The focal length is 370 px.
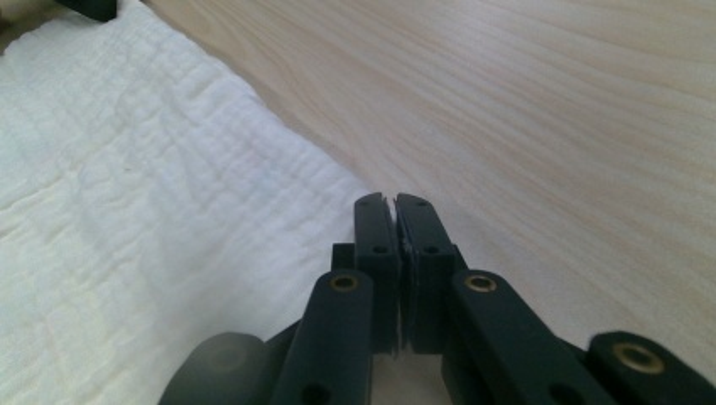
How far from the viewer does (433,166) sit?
0.123m

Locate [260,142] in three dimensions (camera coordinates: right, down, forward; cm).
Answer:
(-3.4, -2.1, 12.9)

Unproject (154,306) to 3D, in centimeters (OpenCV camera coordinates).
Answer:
(-5.3, 2.7, 9.6)

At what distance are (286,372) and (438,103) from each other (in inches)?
4.47

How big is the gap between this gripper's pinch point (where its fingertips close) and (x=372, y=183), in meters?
0.017

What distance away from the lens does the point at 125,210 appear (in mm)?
123

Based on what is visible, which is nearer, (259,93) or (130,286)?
(130,286)

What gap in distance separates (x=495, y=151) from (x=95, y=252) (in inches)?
5.20

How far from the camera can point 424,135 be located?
13.1 cm

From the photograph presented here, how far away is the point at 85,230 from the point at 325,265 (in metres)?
0.088

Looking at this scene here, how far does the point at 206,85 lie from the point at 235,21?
55 millimetres

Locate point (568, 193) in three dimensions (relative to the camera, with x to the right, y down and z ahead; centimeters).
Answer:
(6.3, -0.3, 10.9)

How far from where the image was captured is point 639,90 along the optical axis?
0.123 m

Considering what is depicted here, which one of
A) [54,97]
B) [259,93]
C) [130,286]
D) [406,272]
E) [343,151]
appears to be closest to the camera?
[406,272]

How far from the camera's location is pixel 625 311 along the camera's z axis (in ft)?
0.297

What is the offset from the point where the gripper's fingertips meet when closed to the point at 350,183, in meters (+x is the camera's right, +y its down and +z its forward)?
(-0.011, -0.012, 0.001)

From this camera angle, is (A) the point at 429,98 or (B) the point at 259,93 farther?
(B) the point at 259,93

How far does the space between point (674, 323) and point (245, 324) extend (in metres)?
0.103

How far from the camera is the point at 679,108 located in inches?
4.59

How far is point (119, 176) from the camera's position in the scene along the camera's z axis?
0.138 metres

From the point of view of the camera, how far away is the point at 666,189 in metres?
0.104

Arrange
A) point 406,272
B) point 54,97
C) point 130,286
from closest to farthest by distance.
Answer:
point 406,272, point 130,286, point 54,97

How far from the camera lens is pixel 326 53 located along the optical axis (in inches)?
6.55

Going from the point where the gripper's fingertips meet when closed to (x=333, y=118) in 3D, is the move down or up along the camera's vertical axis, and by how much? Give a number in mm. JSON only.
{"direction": "up", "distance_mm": 39}

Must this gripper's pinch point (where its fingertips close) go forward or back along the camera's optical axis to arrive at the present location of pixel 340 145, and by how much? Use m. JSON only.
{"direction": "forward", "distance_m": 0.023}

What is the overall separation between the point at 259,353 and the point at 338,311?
0.014 m

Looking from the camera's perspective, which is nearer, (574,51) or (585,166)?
(585,166)
